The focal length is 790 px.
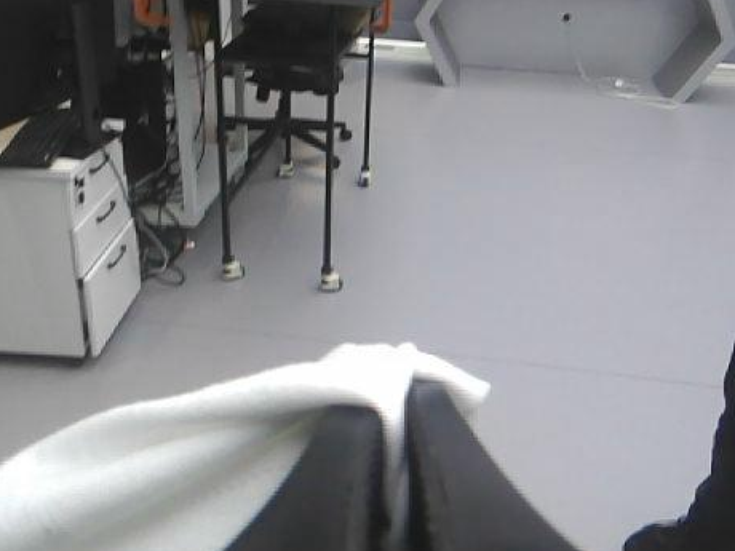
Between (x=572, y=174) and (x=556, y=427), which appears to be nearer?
(x=556, y=427)

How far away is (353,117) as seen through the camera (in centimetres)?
397.9

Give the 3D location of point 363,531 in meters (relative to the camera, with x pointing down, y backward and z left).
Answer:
(0.026, -0.082, 0.000)

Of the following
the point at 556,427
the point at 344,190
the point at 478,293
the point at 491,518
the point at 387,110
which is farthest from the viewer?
the point at 387,110

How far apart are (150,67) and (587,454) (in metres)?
1.81

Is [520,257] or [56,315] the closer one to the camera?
[56,315]

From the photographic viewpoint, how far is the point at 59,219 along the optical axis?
6.711ft

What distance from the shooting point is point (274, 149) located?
382.3cm

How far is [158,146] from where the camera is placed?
2.79 m

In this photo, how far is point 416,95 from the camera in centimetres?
451.8

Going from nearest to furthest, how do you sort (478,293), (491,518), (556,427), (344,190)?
1. (491,518)
2. (556,427)
3. (478,293)
4. (344,190)

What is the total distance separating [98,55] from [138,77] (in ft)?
1.32

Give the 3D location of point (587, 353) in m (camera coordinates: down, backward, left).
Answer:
(0.239, -2.440, -0.675)

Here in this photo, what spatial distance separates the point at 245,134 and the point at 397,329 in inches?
54.21

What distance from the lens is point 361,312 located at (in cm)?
259.1

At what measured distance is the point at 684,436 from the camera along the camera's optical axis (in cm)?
213.7

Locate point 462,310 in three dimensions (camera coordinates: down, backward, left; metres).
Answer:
(0.116, -2.622, -0.315)

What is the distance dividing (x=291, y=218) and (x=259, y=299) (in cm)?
62.9

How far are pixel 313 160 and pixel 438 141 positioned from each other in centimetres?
64.9

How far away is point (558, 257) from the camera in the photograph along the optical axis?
2.96 metres

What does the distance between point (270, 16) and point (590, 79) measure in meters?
2.76

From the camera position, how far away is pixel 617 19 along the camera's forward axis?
4.34 meters

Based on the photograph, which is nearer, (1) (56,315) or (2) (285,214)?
(1) (56,315)
